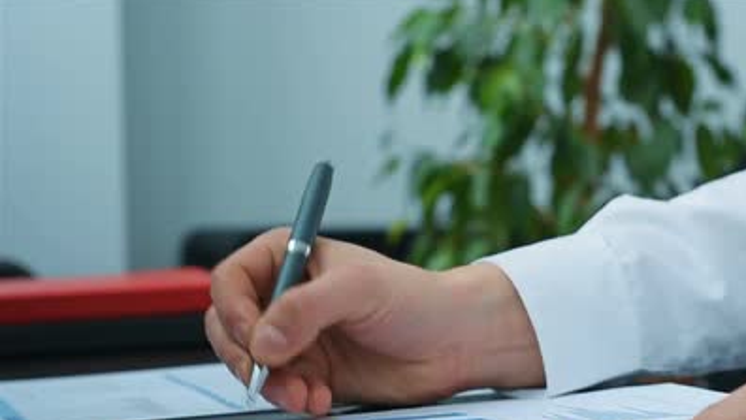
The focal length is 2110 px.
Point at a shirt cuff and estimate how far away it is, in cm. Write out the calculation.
Position in the image: (575, 309)
Edge pixels: (545, 242), (607, 379)
Size in pixels = √((607 - 545)² + (379 - 242)²) = 150 px
Real size ≈ 7.9 cm
Distance = focal length · real size / size in pixels = 2110 · 7.9 / 150 = 111.1 cm
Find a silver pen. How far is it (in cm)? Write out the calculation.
Position in the image: (296, 253)
Edge pixels: (247, 403), (326, 162)
Size in pixels = √((326 - 247)² + (403 - 162)²) = 254 px
Real size ≈ 12.3 cm
Distance = focal length · real size / size in pixels = 2110 · 12.3 / 254 = 102.2 cm
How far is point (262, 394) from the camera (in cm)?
98.9
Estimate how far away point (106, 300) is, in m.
1.251
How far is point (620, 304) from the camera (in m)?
1.114
